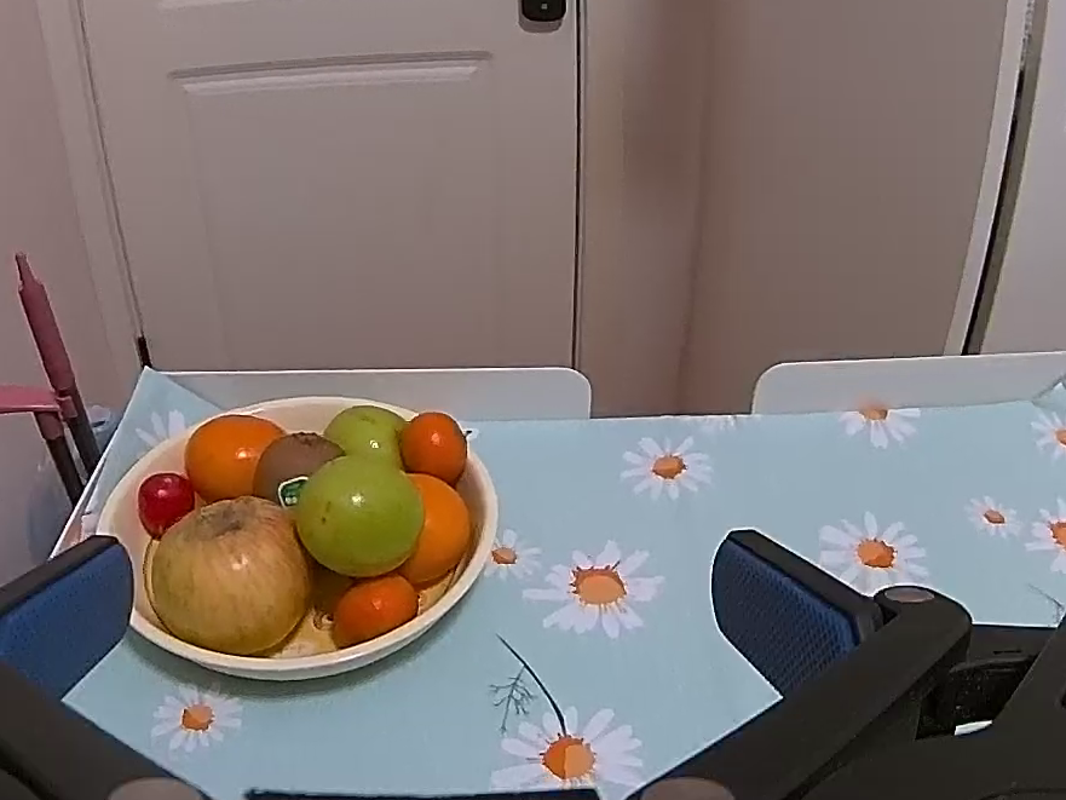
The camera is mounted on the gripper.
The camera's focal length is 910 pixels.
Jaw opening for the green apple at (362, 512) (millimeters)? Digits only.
54
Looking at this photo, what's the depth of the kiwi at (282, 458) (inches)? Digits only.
17.0
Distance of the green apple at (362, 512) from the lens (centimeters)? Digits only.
37.0
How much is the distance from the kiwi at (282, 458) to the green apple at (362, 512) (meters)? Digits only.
0.075
